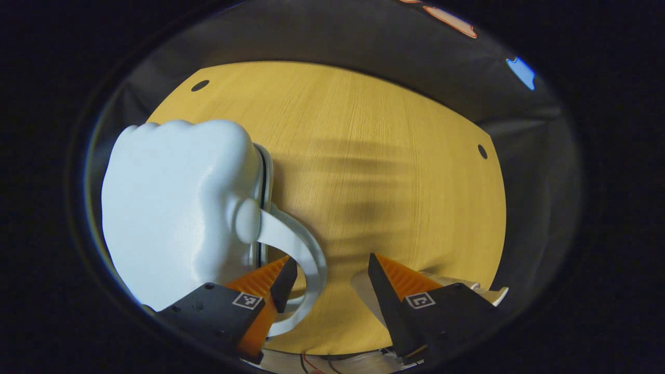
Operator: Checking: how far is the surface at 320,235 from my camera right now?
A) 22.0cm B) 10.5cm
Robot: A)
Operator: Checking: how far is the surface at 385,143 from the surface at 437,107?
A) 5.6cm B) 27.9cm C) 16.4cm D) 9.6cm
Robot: B)
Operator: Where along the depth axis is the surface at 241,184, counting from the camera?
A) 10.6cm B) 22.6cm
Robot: A)
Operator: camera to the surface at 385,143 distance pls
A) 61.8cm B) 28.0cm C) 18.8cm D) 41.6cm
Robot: B)
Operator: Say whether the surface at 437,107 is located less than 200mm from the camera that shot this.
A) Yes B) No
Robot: B)
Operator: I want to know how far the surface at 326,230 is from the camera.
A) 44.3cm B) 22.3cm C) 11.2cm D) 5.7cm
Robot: B)
